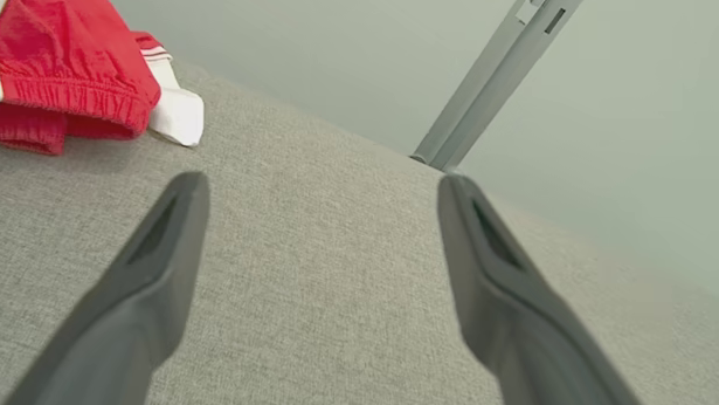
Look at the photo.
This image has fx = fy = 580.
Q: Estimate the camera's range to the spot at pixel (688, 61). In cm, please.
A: 77.3 cm.
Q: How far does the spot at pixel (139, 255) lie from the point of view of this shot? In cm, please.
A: 8.5 cm.
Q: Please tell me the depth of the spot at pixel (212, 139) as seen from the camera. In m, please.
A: 0.357 m.
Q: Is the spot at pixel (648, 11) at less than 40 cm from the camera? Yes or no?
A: No.
